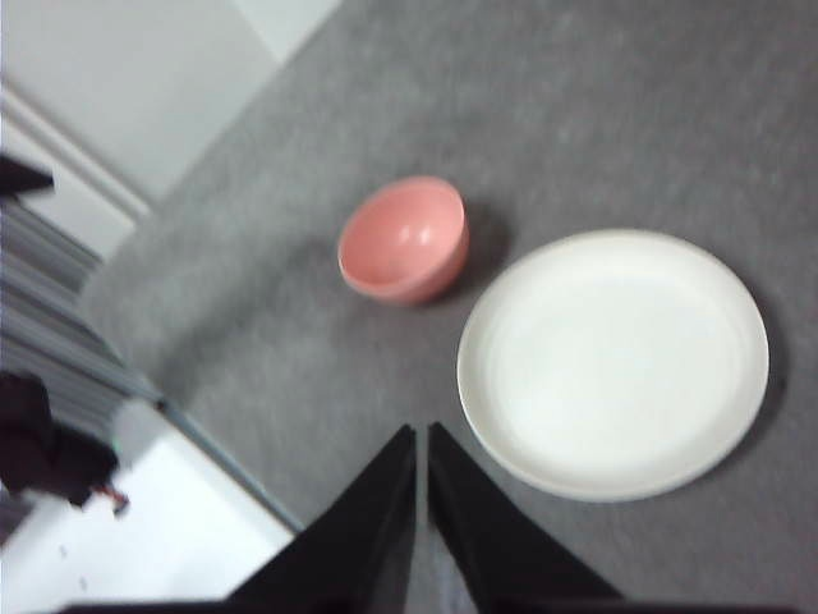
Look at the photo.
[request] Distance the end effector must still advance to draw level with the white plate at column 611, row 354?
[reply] around 10.4 in
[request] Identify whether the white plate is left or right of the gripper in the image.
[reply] right
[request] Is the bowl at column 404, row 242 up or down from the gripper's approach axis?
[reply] down
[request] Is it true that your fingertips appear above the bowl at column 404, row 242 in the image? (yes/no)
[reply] no
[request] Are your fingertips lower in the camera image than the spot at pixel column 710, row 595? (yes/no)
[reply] no
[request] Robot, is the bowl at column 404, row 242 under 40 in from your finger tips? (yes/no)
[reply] yes
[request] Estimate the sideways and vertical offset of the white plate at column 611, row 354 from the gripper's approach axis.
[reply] 5.4 in to the right, 4.3 in down
